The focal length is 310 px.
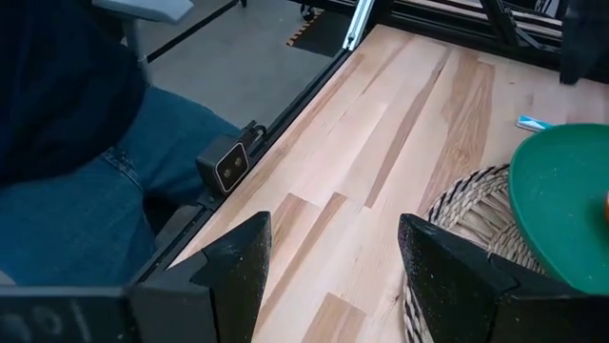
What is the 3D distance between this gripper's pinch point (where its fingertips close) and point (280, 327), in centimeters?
19.0

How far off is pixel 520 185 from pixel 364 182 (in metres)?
0.159

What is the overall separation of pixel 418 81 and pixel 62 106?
1.903 feet

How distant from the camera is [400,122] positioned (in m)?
0.417

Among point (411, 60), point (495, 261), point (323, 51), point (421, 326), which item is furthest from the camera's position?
point (323, 51)

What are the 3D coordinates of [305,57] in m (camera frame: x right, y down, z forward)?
(-0.018, -0.777, 2.071)

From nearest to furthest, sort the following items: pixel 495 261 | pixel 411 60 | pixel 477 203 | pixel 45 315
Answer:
1. pixel 45 315
2. pixel 495 261
3. pixel 477 203
4. pixel 411 60

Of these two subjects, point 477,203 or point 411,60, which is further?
point 411,60

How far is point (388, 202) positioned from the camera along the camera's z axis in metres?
0.337

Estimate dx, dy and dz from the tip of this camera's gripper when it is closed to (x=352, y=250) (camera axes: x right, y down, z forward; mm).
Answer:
(32, 56, 194)

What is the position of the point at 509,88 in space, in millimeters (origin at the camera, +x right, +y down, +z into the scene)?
(305, -129, 465)

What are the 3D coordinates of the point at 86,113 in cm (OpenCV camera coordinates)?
(-39.2, -10.5, 54.0)

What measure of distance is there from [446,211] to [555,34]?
17.18 inches

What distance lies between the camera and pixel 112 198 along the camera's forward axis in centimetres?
55.8

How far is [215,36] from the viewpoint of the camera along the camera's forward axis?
2.247 meters

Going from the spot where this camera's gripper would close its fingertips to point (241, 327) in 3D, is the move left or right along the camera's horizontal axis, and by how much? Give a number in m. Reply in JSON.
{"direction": "left", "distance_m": 0.027}

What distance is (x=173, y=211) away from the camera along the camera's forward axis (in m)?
0.719

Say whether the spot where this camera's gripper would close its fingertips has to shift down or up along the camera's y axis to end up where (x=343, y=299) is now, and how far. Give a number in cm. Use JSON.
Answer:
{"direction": "down", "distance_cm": 9.3}

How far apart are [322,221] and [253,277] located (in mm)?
243

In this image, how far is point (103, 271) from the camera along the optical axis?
51.5 centimetres

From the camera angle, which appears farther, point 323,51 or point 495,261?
point 323,51

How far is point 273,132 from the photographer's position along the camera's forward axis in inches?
15.87

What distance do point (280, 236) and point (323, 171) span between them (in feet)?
0.317

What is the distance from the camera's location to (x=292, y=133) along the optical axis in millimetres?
403

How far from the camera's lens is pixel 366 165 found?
37.0 centimetres

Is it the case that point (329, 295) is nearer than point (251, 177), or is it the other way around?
point (329, 295)

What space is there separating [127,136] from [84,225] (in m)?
0.187
